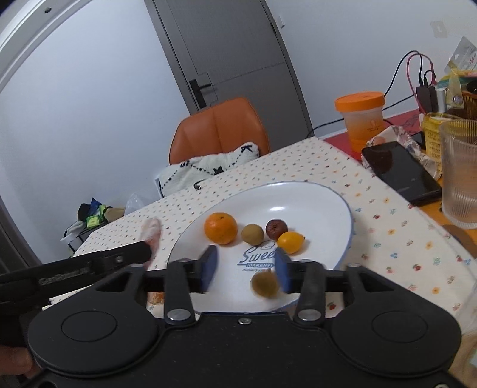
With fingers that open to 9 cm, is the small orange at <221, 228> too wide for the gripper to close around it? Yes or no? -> No
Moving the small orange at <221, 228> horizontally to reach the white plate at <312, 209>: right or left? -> Right
